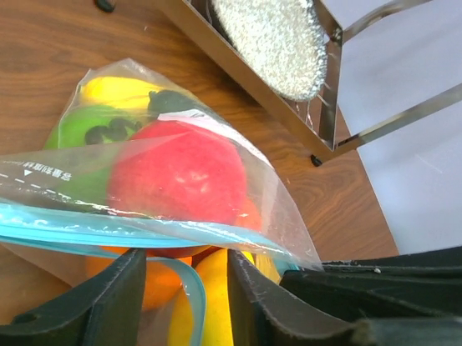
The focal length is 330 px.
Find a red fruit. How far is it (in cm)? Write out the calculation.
Pixel: (177, 171)
Edges: (114, 166), (245, 175)
Size in pixels = sqrt((245 - 114)^2 + (175 - 166)^2) = 131 px
Actual size ≈ 6.4 cm
Distance = focal length * actual size / size in pixels = 330 * 6.4 / 131 = 16.1 cm
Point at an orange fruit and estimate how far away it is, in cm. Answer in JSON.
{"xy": [162, 281], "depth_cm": 19.5}
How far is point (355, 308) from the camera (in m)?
0.128
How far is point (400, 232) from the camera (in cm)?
68.4
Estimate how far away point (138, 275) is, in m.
0.128
